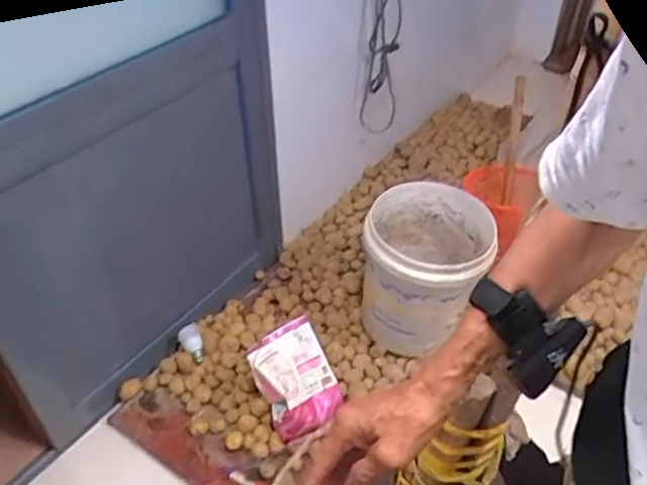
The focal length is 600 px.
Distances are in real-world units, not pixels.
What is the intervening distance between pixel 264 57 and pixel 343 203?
729mm

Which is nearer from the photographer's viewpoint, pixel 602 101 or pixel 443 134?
pixel 602 101

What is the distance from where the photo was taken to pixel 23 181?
1.030 meters

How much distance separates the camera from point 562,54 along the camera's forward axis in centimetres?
237.6

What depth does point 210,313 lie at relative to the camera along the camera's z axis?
1.685 m

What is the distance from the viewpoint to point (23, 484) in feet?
4.297

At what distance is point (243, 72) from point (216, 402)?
769 mm

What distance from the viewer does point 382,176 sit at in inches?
79.58

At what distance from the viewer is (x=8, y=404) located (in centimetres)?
136.7

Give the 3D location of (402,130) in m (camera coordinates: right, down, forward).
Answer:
(0.273, -0.384, 2.055)

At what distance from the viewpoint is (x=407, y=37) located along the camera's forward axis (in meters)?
1.611

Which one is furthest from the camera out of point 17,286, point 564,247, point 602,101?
point 17,286

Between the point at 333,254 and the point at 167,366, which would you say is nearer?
the point at 167,366

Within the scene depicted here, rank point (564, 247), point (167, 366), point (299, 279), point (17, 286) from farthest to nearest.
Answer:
point (299, 279), point (167, 366), point (17, 286), point (564, 247)

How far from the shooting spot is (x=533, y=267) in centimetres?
43.8

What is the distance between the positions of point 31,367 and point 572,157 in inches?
55.62

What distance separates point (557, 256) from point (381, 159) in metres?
1.612

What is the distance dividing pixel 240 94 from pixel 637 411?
3.738 ft

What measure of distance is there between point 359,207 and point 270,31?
841 mm

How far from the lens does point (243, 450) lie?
1331 mm

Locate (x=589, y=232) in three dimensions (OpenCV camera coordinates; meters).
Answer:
(0.190, -0.007, 0.427)

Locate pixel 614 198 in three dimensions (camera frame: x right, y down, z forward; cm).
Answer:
(16.2, -2.5, 33.4)

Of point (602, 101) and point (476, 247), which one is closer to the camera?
point (602, 101)
